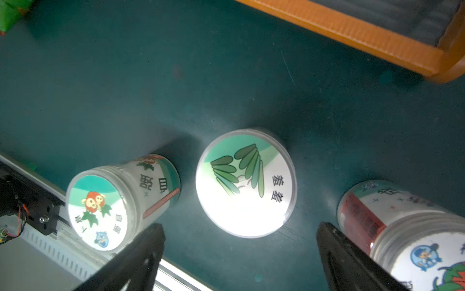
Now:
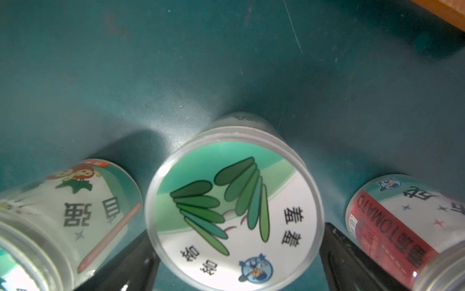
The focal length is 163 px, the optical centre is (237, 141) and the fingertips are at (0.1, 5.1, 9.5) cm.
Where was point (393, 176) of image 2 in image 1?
[375, 181]
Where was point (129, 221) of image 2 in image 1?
[171, 198]
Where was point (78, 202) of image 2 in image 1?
[147, 175]
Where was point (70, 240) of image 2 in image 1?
[142, 195]
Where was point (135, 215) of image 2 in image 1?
[174, 195]
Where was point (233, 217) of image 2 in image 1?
[243, 180]
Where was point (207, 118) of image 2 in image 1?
[228, 128]
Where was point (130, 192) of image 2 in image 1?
[173, 178]
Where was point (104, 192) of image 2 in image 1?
[159, 173]
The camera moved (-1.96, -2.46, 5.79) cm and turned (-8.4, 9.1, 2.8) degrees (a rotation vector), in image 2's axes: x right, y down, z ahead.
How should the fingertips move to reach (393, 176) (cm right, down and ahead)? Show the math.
Match in image 1: (375, 181)
Lens distortion: small
With the camera's turn undone = (375, 181) rotated by (8.4, -9.1, -2.8) degrees = (334, 148)
Shift in x = 334 - 393 = -59 px
Pixels from centre = 334 - 237 = 97 px
Depth = (focal length × move right - pixels from centre × move ahead) / shift = (163 × (-1.96) - 97 × 5.79) / (-59) = (-319.48 - 561.63) / (-59) = -881.11 / (-59) = 14.9 cm
Right of the camera ≈ 14.2 cm
Down from the camera ≈ 3.0 cm
Offset = (right, down, depth) - fingertips = (14.2, 3.0, 14.9) - (0.1, 5.1, 9.5) = (14.1, -2.1, 5.4) cm
Between the fingers? no
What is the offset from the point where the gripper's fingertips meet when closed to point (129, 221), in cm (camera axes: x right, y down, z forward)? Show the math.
Match in image 1: (171, 198)
Lens distortion: small
With the camera's turn undone = (171, 198) rotated by (8.4, -9.1, -2.8) degrees = (145, 180)
Shift in y = 180 - 221 = -41 px
Pixels from centre = 180 - 141 = 39 px
Depth = (focal length × move down - pixels from centre × move ahead) / shift = (163 × (-2.46) - 39 × 5.79) / (-41) = (-400.98 - 225.81) / (-41) = -626.79 / (-41) = 15.3 cm
Right of the camera ≈ -10.2 cm
Down from the camera ≈ 7.0 cm
Offset = (right, down, depth) - fingertips = (-10.2, 7.0, 15.3) - (0.1, 5.1, 9.5) = (-10.3, 1.9, 5.8) cm
Between the fingers? no
